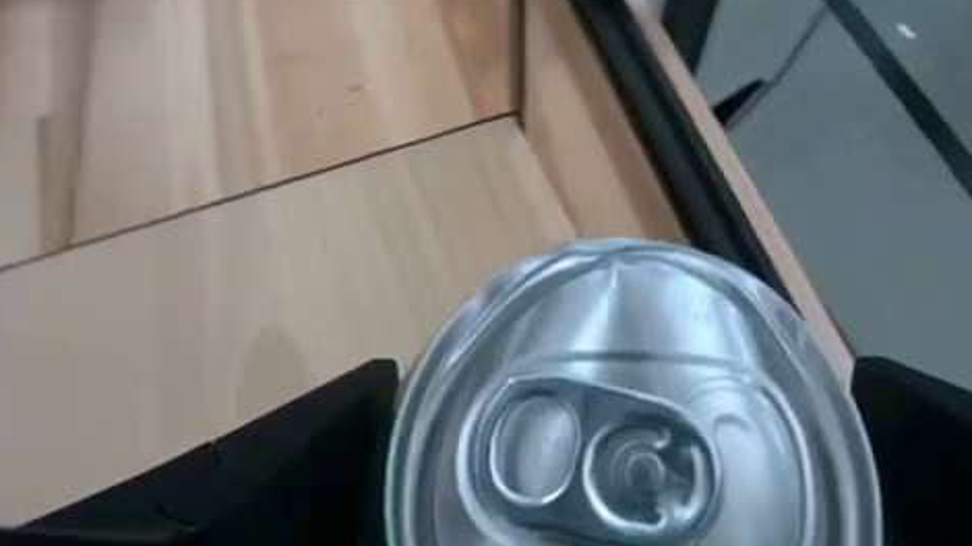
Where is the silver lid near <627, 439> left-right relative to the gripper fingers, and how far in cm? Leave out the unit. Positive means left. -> +0.4
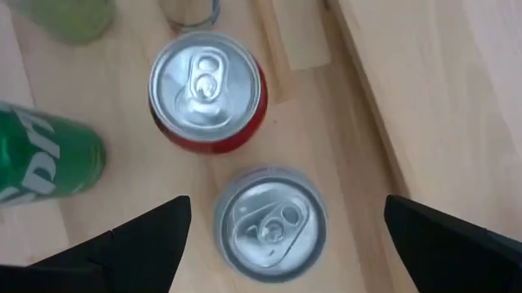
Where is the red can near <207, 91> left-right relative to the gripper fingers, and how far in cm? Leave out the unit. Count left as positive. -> +3.7
